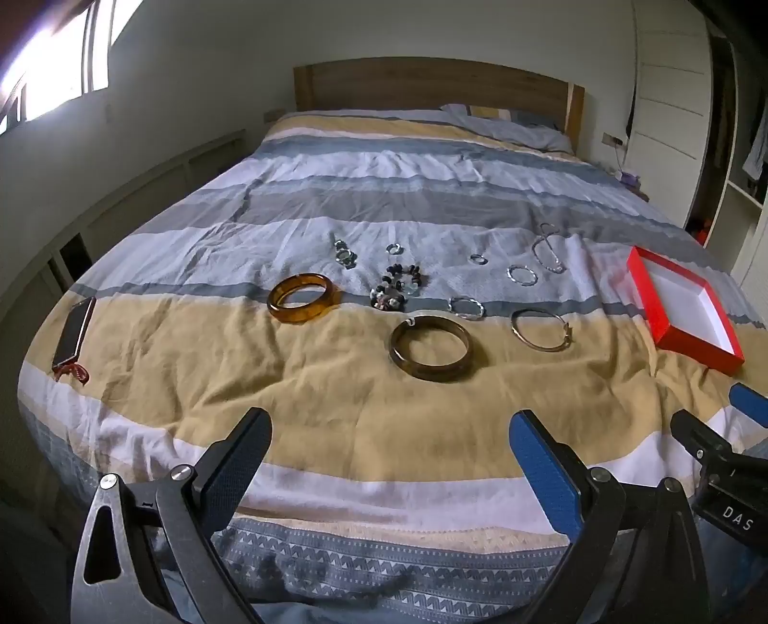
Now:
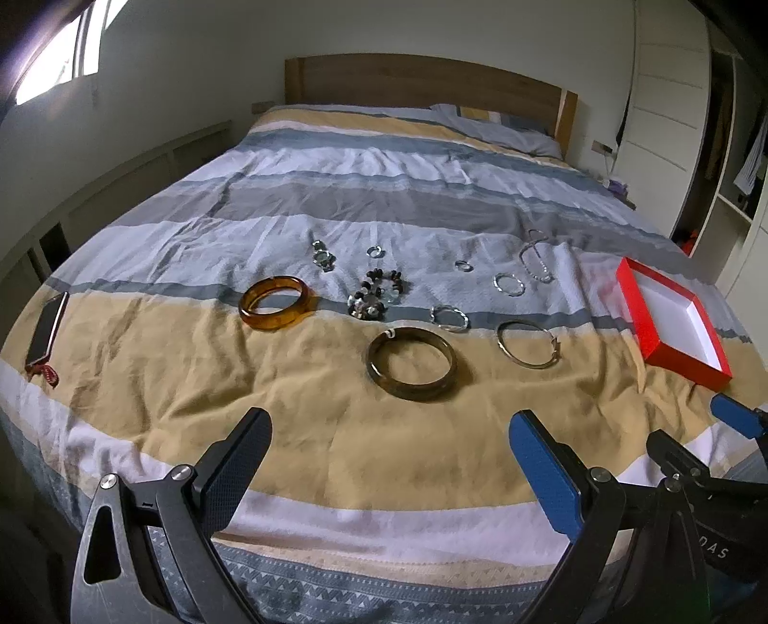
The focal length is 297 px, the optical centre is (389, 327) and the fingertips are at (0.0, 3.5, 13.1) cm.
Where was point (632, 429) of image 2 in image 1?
[644, 407]
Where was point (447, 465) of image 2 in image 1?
[464, 439]
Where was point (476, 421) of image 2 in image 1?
[491, 399]
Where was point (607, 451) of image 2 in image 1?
[619, 429]
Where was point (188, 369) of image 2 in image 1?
[220, 360]
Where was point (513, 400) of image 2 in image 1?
[526, 380]
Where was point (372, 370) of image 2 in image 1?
[394, 354]
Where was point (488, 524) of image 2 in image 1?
[505, 494]
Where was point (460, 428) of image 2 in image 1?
[476, 405]
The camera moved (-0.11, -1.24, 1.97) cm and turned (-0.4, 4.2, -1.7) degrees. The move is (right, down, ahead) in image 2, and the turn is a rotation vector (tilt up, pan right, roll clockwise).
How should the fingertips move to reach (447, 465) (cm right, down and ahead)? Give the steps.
Same point in image 1: (464, 439)
Lens distortion: too large to triangulate
Depth by eye ≈ 17.6 cm
Right of the camera ≈ 3.8 cm
Down from the camera ≈ 9.0 cm
From the fingertips = (right, down, depth) − fingertips = (3.8, 9.0, 17.6) − (0.0, 3.5, 13.1) = (3.8, 5.5, 4.5) cm
Would closing now pinch that exact spot? no
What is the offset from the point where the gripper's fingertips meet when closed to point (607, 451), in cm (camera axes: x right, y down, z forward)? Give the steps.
Same point in image 1: (619, 429)
Lens distortion: significant, but it mostly cancels in the depth
With the camera's turn undone = (619, 429) rotated by (0.4, -4.2, 1.7) degrees = (583, 428)
Parallax in x = 583 − 607 = -24 px
Pixels from centre = 583 − 389 = 194 px
Depth = (focal length × move right − pixels from centre × move ahead) / parallax = (297 × (-0.11) − 194 × 1.97) / (-24) = (-32.67 − 382.18) / (-24) = -414.85 / (-24) = 17.3 cm
Right of the camera ≈ 17.4 cm
Down from the camera ≈ 9.9 cm
From the fingertips = (right, down, depth) − fingertips = (17.4, 9.9, 17.3) − (0.0, 3.5, 13.1) = (17.4, 6.4, 4.2) cm
Would closing now pinch that exact spot? no
